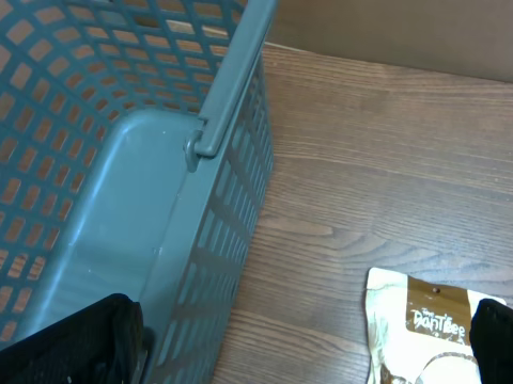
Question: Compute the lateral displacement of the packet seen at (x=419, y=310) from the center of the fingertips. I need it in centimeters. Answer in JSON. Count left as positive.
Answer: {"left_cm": -12.6}

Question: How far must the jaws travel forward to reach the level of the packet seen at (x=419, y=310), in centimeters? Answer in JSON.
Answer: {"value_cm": 20.5}

